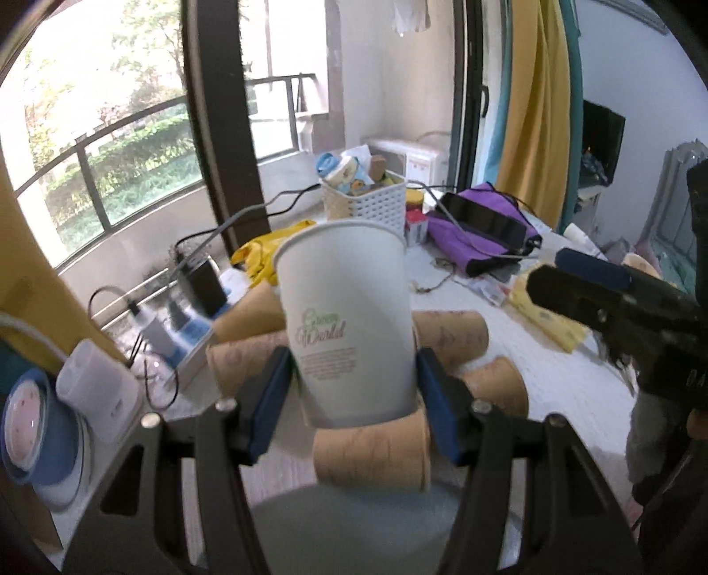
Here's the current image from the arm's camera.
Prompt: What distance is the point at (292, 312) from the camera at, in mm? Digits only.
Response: 109

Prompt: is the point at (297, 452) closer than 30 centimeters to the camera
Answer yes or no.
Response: yes

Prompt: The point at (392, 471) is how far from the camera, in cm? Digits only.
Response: 14.7

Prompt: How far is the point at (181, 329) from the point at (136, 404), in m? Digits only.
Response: 0.117

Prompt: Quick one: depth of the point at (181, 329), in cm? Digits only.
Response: 28.9

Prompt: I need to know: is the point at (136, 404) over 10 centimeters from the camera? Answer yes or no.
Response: yes

